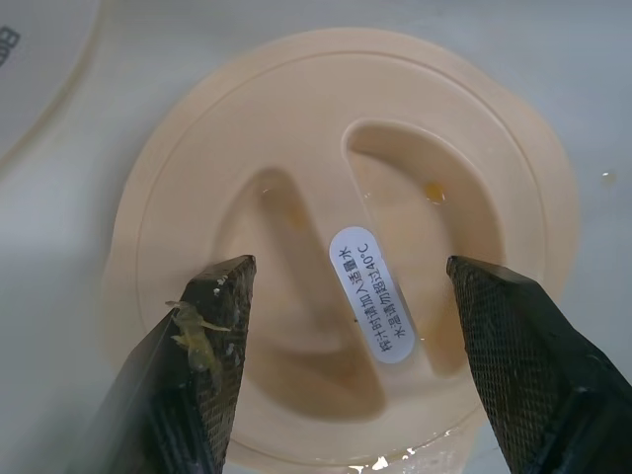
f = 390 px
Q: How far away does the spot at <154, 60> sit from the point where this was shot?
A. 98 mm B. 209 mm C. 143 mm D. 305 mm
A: A
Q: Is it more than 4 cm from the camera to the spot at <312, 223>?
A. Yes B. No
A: A
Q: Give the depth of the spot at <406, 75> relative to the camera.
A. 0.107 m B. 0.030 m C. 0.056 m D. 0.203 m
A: A
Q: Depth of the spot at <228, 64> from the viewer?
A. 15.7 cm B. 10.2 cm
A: B
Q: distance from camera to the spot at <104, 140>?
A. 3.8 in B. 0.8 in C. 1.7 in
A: A
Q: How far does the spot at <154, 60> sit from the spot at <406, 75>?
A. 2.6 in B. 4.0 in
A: A
